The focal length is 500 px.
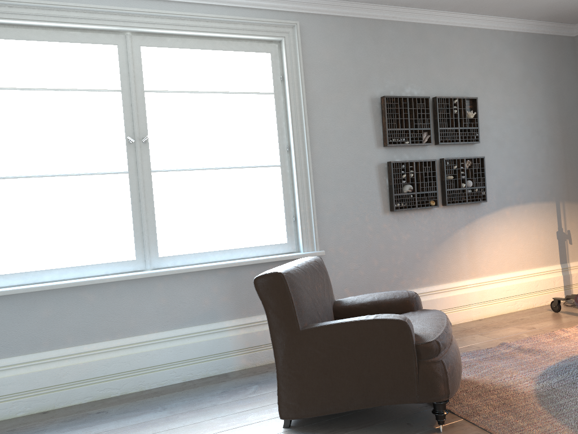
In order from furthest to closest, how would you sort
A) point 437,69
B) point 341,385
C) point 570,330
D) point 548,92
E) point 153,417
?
point 548,92
point 437,69
point 570,330
point 153,417
point 341,385

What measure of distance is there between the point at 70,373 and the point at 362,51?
3.22m

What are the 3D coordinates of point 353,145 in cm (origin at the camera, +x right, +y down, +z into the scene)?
(52, -55, 407)

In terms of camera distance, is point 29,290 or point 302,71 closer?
point 29,290

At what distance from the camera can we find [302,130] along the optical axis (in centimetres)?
388

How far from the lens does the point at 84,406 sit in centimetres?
311

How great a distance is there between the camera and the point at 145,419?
2.81 meters

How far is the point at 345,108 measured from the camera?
4061 millimetres

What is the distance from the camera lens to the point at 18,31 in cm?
318

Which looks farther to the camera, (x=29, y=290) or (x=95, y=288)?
(x=95, y=288)

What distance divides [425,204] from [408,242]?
35 centimetres

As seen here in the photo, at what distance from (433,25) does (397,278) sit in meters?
2.26

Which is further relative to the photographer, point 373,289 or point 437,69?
point 437,69

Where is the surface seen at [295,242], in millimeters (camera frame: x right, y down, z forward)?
(51, 221, 3899)

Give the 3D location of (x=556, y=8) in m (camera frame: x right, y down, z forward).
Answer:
(2.45, -1.87, 4.57)

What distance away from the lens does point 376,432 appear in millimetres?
2377

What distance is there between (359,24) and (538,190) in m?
2.40

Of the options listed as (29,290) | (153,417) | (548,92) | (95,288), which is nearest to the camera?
(153,417)

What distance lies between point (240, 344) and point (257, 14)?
8.04 feet

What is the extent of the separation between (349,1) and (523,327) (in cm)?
298

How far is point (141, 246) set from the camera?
11.2 feet

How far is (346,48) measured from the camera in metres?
4.09

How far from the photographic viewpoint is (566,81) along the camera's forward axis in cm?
510
